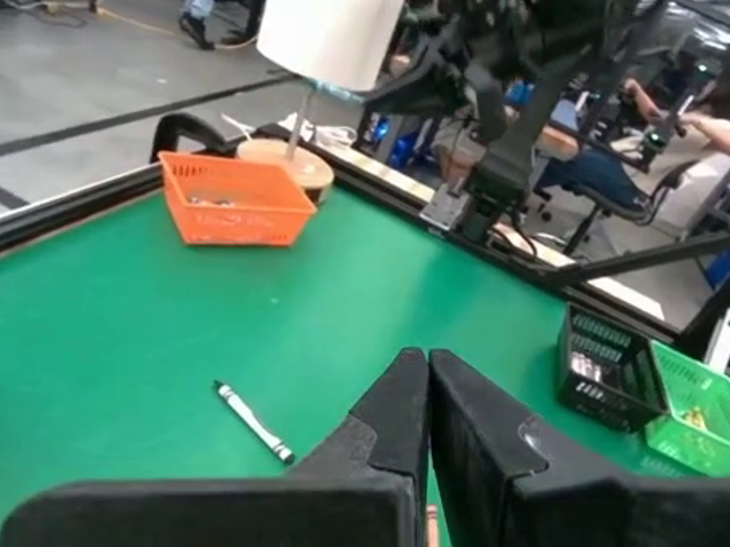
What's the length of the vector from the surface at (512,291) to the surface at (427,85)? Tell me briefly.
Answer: About 36.2 cm apart.
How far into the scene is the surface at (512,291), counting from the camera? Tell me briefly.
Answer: About 74.5 cm from the camera.
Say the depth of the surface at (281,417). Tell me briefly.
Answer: Its depth is about 41.6 cm.
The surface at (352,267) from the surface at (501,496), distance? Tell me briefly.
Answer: Estimated: 59.1 cm.
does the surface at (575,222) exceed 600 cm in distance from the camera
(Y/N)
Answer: N.
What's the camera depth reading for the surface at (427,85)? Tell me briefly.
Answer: Looks like 48.7 cm.
